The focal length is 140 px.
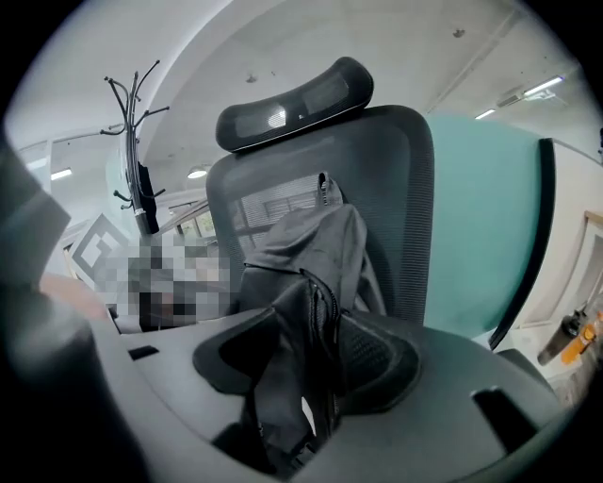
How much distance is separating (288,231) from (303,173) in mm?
150

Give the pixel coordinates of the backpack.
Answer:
(311,245)

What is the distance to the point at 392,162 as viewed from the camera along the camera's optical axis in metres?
0.205

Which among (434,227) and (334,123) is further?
(334,123)

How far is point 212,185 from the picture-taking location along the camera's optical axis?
12.81 inches

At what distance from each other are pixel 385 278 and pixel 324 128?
308 millimetres

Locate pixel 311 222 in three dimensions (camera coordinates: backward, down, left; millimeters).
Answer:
(-159, -20, -7)

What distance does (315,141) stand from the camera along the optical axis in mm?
251

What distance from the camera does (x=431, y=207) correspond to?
187mm

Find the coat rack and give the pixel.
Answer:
(132, 146)

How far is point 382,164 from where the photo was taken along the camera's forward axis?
21.3 cm

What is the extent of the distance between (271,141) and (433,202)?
0.343 metres

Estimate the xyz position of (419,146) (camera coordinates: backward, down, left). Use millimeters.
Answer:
(-180, -161, -197)

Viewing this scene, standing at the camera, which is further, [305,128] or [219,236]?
[219,236]

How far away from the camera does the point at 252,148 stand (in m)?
0.294

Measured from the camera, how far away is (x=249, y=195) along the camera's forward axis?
11.78 inches

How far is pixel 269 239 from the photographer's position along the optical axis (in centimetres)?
18.1

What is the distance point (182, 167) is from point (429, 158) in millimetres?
5142

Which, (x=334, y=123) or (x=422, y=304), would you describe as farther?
(x=334, y=123)
